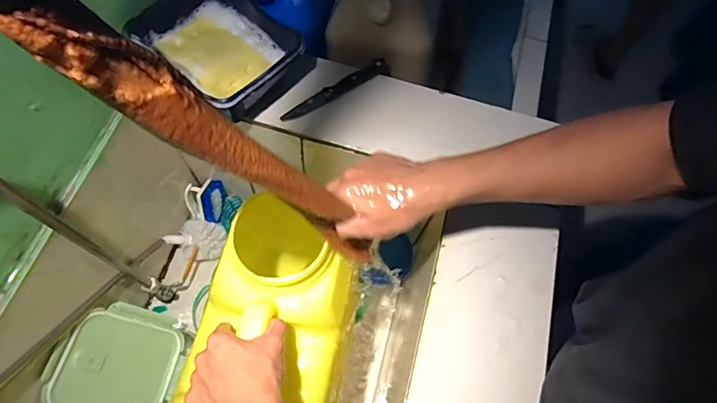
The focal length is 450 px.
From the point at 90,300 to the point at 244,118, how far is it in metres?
0.346

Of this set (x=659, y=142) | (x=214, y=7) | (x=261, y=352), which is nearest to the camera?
(x=659, y=142)

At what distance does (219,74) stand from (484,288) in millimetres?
440

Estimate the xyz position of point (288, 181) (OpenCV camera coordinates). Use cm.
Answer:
(-5.6, -1.6, 35.3)

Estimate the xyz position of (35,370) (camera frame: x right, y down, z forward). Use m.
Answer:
(-0.430, 0.224, 0.587)

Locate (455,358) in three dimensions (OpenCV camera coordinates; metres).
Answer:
(0.108, 0.175, 0.519)

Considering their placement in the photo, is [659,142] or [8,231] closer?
[659,142]

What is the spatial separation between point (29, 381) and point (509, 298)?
0.628 m

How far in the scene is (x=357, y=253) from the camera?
53.4 cm

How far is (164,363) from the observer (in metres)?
0.772

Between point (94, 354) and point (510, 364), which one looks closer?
point (510, 364)

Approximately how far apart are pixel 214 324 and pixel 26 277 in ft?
0.785

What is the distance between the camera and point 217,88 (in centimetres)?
58.5

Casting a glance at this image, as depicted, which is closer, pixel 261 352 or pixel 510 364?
pixel 261 352

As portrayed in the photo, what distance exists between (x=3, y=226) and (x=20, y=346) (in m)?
0.167

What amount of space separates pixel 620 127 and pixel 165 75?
36.0 centimetres

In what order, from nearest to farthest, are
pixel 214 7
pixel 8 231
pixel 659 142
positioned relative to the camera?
pixel 659 142 < pixel 8 231 < pixel 214 7

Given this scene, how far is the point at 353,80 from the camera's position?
25.36 inches

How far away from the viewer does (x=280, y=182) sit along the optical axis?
345 millimetres

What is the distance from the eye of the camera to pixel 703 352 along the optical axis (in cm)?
23.9

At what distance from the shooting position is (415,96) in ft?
2.135

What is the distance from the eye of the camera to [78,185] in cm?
56.8

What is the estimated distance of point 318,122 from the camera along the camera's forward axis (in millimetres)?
622
